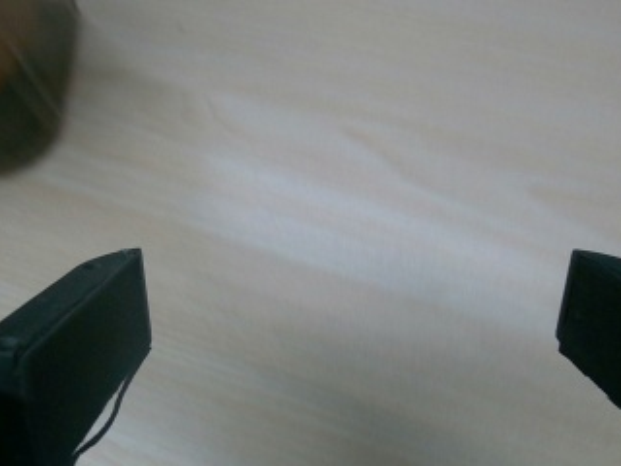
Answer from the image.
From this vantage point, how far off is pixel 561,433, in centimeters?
14.4 centimeters
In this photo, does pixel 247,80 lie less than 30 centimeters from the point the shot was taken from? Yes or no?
yes
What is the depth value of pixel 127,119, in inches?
8.0 inches
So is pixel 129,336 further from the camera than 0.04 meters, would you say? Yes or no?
yes
